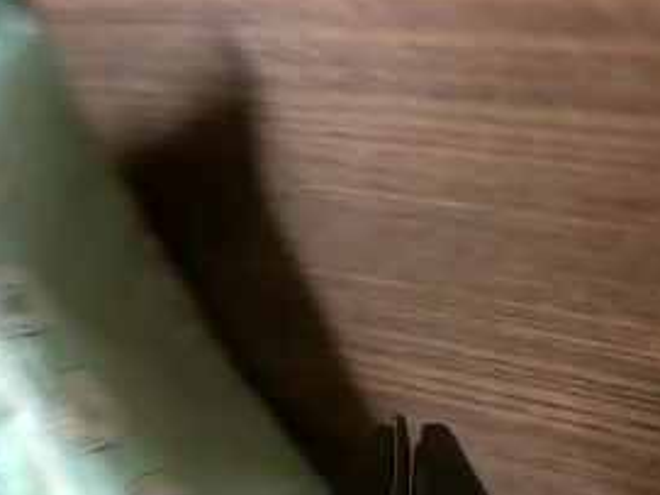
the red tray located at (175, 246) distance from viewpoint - no red tray visible
pale green packet pixel - (3, 342)
spatial distance pixel (417, 227) to pixel (110, 235) - 5.1cm
pixel (366, 366) depth from viewpoint - 14.0cm
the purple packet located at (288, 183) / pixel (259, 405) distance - not visible
